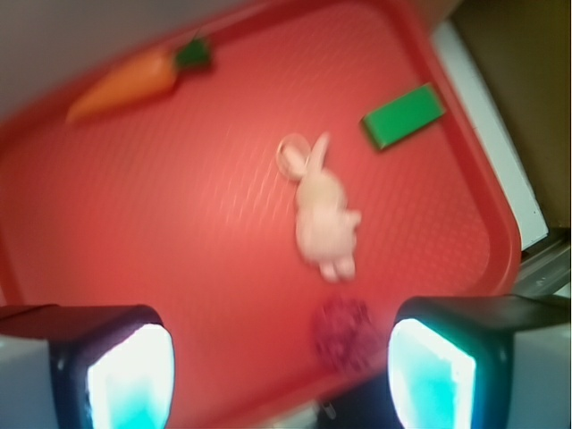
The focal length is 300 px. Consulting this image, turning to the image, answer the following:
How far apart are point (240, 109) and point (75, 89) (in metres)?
0.135

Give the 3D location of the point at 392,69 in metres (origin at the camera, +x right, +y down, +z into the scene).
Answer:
(0.102, -0.126, 0.240)

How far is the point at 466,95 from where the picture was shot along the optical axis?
244 mm

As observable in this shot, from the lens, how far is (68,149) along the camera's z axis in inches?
9.04

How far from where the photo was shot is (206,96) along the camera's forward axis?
23.5 cm

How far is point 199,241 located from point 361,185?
135 millimetres

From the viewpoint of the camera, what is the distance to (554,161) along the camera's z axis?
21.3 centimetres

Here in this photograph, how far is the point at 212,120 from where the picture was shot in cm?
23.4

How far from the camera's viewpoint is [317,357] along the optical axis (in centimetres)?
22.3

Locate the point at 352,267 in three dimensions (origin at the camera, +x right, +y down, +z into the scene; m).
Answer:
(0.057, 0.035, 0.208)

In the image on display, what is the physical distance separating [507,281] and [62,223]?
0.354 m

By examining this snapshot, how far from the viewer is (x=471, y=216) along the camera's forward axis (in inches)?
9.25

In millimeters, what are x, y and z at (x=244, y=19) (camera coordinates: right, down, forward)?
(-22, -162, 232)

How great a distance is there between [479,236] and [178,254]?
0.799 feet

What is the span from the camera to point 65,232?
226mm

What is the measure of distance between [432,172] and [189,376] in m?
0.252

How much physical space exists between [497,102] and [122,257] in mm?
340

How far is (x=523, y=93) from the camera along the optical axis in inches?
8.45
